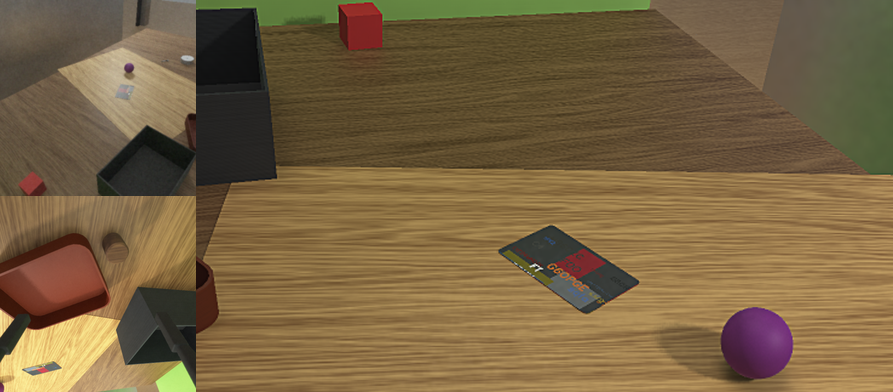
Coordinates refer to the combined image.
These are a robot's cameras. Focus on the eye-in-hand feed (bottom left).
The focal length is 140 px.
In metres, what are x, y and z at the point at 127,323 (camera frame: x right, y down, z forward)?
(0.052, 0.052, 0.252)

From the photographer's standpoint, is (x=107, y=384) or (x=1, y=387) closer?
(x=1, y=387)

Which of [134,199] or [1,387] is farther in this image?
[1,387]

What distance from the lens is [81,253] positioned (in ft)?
0.56

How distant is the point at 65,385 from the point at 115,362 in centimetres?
21.8

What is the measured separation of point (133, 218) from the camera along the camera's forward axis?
154 millimetres

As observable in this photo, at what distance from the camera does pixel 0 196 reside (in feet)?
0.42

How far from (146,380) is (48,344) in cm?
51.9

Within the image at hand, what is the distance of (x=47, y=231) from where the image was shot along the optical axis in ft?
0.50

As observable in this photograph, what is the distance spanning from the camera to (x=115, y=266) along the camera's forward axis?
7.62 inches

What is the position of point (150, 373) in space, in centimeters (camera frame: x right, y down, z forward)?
(20.7, 30.9, 55.7)

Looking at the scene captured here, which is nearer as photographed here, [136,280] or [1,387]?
[136,280]

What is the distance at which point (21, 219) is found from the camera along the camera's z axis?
14.1cm

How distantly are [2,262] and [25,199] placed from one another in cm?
7.6

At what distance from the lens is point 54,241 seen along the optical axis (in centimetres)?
15.6

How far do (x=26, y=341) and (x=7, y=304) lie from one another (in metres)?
0.12

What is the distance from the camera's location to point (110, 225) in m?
0.16
